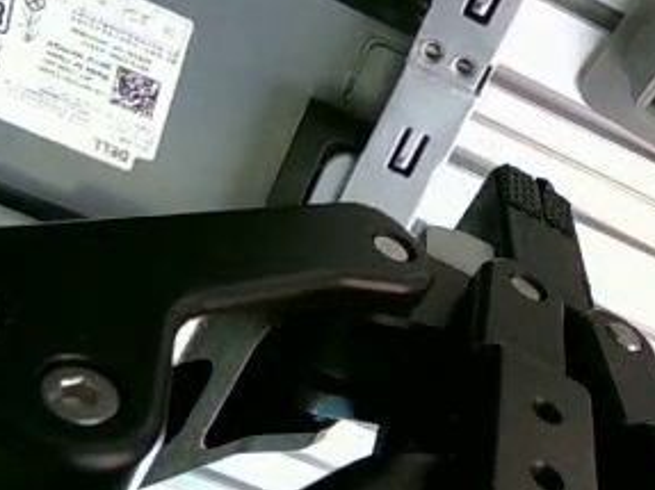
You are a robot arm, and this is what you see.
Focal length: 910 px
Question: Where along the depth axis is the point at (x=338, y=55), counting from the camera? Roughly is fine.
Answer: ~202 mm

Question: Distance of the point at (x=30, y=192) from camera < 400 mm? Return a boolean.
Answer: true

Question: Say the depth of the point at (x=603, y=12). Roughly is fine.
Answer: ~340 mm

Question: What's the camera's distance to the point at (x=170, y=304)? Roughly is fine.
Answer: ~90 mm

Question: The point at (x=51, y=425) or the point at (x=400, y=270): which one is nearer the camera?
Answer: the point at (x=51, y=425)

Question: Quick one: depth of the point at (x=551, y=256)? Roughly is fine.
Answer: ~137 mm

